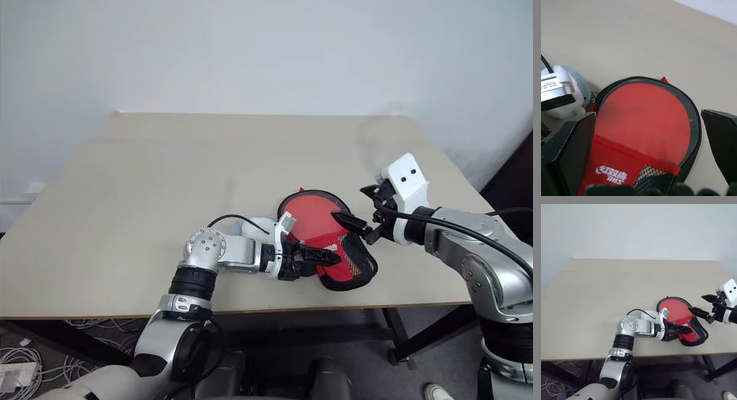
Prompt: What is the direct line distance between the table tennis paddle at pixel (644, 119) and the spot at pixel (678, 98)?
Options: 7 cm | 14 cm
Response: 7 cm

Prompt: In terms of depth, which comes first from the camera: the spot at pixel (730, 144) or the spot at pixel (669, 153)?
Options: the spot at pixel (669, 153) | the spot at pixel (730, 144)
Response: the spot at pixel (730, 144)

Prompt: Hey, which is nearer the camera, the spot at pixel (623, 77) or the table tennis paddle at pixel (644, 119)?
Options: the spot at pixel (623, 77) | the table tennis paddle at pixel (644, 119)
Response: the table tennis paddle at pixel (644, 119)

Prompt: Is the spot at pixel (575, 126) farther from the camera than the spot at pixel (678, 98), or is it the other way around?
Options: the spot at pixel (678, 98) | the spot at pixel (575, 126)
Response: the spot at pixel (678, 98)

